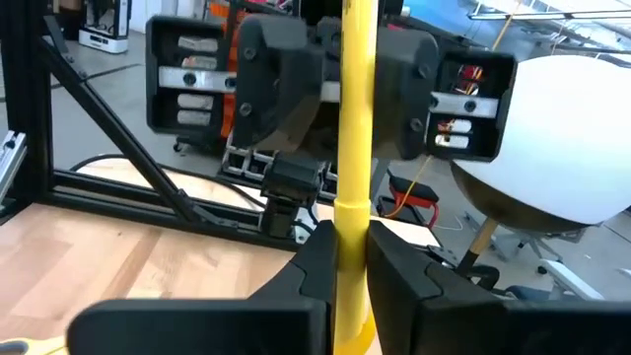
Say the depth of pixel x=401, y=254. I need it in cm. 8 cm
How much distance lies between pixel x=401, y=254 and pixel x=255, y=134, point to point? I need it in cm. 9 cm
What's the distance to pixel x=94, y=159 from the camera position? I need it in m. 0.58 m
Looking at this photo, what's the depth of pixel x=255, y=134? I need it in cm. 14 cm
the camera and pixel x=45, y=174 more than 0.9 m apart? no
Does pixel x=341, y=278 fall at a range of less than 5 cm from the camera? no
